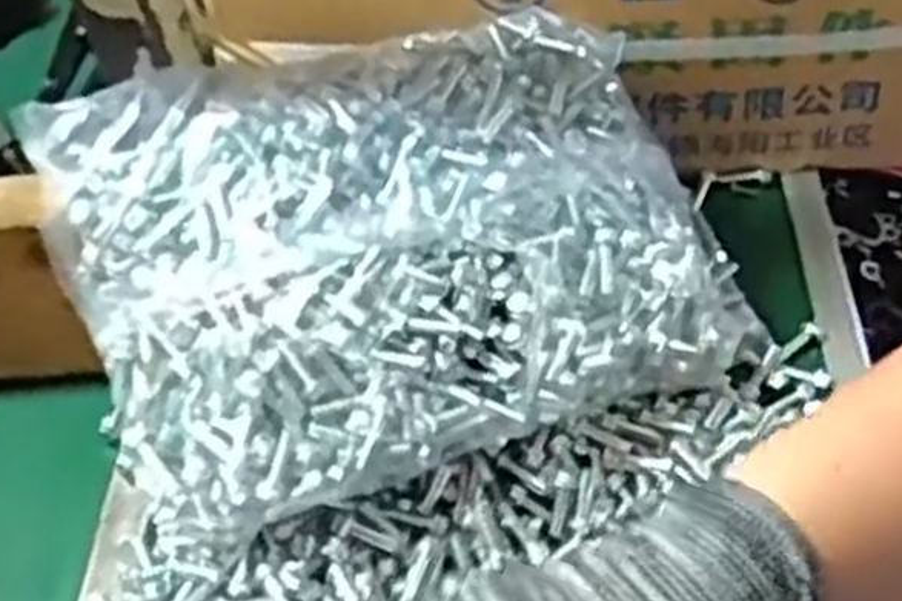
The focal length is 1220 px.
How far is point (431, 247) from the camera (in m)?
0.44
